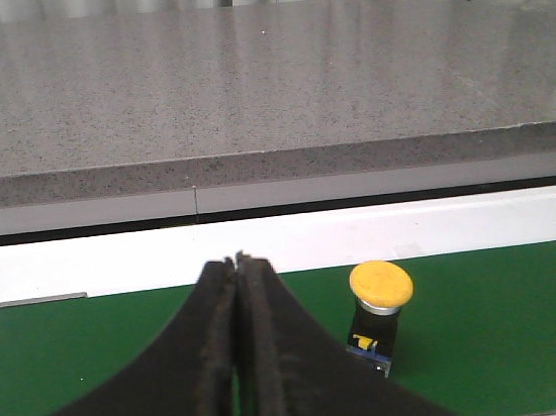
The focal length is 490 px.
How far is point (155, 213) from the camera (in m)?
0.596
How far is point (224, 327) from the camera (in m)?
0.089
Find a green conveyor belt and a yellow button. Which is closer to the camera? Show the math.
Green conveyor belt: at (476, 342), depth ≈ 35.9 cm
Yellow button: at (381, 284), depth ≈ 31.0 cm
Comparison: 31.0 < 35.9
Closer: yellow button
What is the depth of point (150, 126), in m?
0.613
